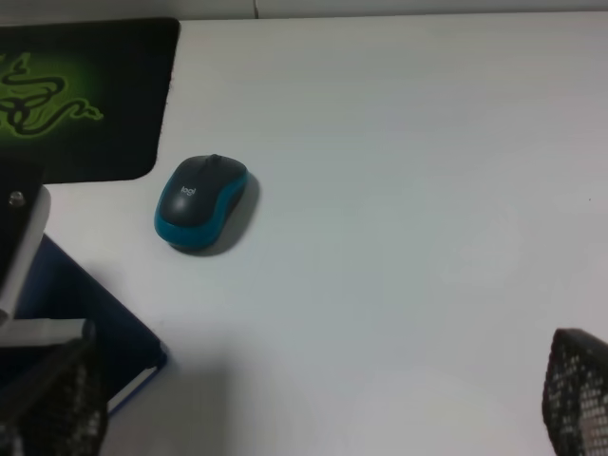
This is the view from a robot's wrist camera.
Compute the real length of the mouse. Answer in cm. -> 8.4cm
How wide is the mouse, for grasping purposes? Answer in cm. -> 5.3cm
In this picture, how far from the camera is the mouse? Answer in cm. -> 43.4cm
